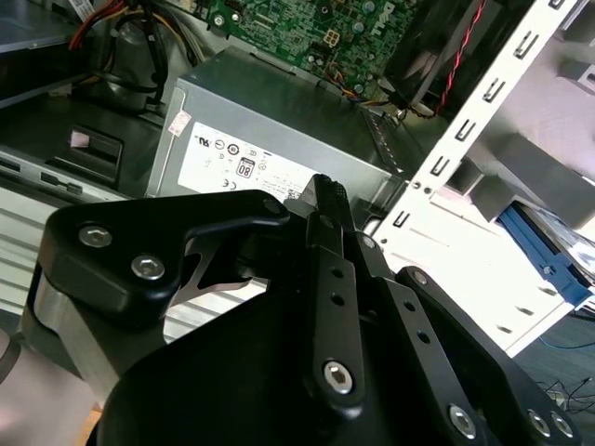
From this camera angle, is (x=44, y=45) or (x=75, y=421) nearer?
(x=44, y=45)

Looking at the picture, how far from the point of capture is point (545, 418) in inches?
2.97

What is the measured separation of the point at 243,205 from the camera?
0.351 feet

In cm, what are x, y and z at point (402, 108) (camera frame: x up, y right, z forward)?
(7.2, 6.7, 23.4)

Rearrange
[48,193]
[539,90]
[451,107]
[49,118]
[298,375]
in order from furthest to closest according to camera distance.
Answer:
[539,90], [49,118], [48,193], [451,107], [298,375]

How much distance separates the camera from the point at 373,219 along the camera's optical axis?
220 millimetres

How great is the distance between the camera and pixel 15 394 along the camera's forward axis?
367mm

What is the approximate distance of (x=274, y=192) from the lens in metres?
0.23

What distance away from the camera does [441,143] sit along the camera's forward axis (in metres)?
0.19

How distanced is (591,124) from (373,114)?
0.21 meters

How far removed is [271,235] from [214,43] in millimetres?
273

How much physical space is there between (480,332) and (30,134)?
0.28 metres

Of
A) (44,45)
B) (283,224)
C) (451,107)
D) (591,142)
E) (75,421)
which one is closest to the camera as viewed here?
(283,224)

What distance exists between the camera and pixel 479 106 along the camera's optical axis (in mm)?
179

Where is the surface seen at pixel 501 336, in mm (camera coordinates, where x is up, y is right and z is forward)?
(-163, 289, 513)

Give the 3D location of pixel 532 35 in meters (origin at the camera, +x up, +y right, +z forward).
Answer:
(0.082, 0.105, 0.162)

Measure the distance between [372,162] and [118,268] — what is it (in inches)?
6.85

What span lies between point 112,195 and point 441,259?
0.37 metres

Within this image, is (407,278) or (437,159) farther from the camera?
(437,159)

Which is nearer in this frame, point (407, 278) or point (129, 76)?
point (407, 278)

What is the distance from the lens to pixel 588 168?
366 mm

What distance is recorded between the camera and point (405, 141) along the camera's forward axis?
0.855 feet

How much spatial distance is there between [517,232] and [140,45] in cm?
37.7
